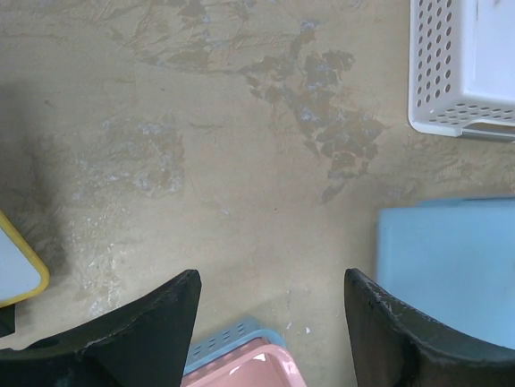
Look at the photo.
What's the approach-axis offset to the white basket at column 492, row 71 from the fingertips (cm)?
24.9 centimeters.
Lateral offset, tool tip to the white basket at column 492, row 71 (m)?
Right 0.207 meters.
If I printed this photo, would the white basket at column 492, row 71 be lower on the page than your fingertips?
No.
